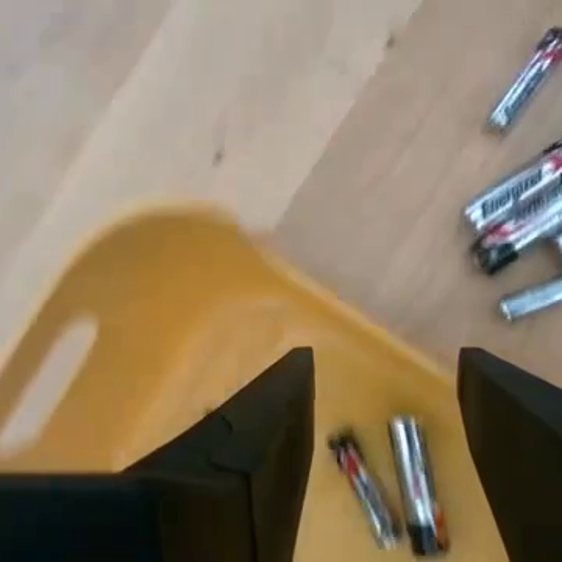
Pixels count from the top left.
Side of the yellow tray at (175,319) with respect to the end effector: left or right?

left

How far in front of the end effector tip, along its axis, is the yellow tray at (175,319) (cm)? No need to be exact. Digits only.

8

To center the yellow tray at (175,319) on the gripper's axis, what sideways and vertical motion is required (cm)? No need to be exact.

7 left, 2 down

